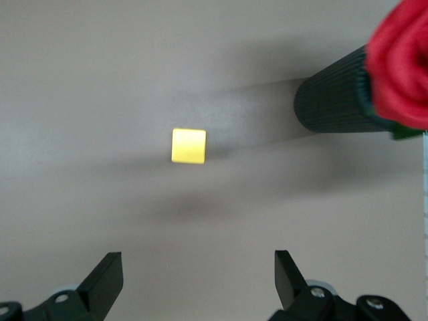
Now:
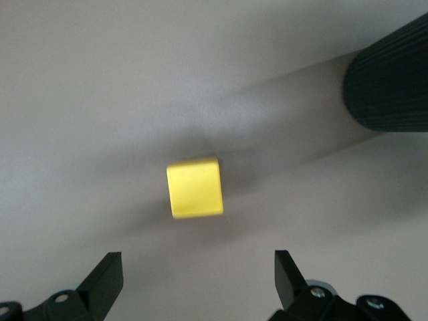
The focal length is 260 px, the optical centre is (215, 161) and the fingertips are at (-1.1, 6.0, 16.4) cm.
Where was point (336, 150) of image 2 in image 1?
[284, 139]
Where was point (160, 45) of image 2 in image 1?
[180, 52]
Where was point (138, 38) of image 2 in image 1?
[166, 45]
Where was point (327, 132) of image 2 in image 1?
[280, 126]
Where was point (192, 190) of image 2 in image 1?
[187, 147]
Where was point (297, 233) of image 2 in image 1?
[253, 191]
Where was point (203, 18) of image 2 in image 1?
[212, 39]
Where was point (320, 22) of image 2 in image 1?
[286, 55]
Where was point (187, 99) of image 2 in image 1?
[192, 90]
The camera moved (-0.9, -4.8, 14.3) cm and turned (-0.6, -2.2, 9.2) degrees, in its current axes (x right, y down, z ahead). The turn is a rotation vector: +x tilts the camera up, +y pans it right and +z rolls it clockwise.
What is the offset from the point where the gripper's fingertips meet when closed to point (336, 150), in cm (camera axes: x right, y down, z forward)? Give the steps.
In image 1: (284, 139)
Lens distortion: small
With the camera's turn undone = (284, 139) rotated by (0.6, 2.2, -9.2) degrees = (290, 124)
Shift in x = 290 - 336 = -46 px
Pixels from centre = 290 - 215 = 75 px
Depth = (focal length · move right - pixels from centre · move ahead) / shift = (260 · (-0.9) - 75 · 14.3) / (-46) = (-234 - 1072.5) / (-46) = -1306.5 / (-46) = 28.4 cm
Right of the camera = (x - centre x) · depth / focal length = (336 - 215) · 28.4 / 260 = 13.2 cm
Down from the camera = (y - centre y) · depth / focal length = (150 - 161) · 28.4 / 260 = -1.2 cm
Offset = (right, down, depth) - fingertips = (13.2, -1.2, 28.4) - (-1.1, 6.0, 16.4) = (14.3, -7.2, 12.0) cm
Is that point where the fingertips would close? no
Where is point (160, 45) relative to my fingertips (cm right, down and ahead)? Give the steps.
In image 1: (180, 52)
Lens distortion: small
With the camera's turn undone = (180, 52) rotated by (0.6, 2.2, -9.2) degrees = (173, 56)
Shift in x = 173 - 160 = 13 px
Pixels from centre = 173 - 215 = -42 px
Depth = (focal length · move right - pixels from centre · move ahead) / shift = (260 · (-0.9) - (-42) · 14.3) / 13 = (-234 - (-600.6)) / 13 = 366.6 / 13 = 28.2 cm
Right of the camera ≈ -6.1 cm
Down from the camera ≈ -12.7 cm
Offset = (right, down, depth) - fingertips = (-6.1, -12.7, 28.2) - (-1.1, 6.0, 16.4) = (-5.0, -18.7, 11.8) cm
Is that point where the fingertips would close? no
